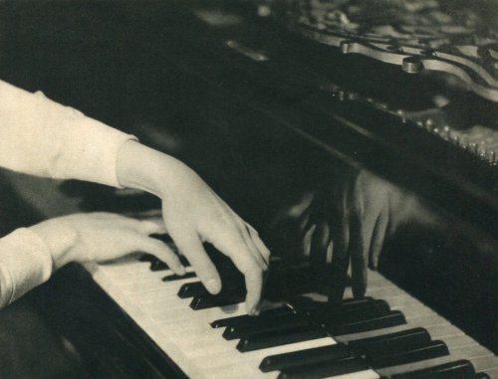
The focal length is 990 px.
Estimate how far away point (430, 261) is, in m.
0.852
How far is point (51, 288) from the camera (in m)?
1.129
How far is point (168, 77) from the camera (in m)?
1.062
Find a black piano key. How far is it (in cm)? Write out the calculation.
Position in the image: (305, 357)
Edge pixels: (259, 365), (350, 350)
Size in the image = √((350 − 259)² + (365 − 350)²) = 92 px
Actual size ≈ 8.2 cm
Distance = focal length × actual size ÷ size in the image = 990 × 8.2 ÷ 92 = 88.2 cm
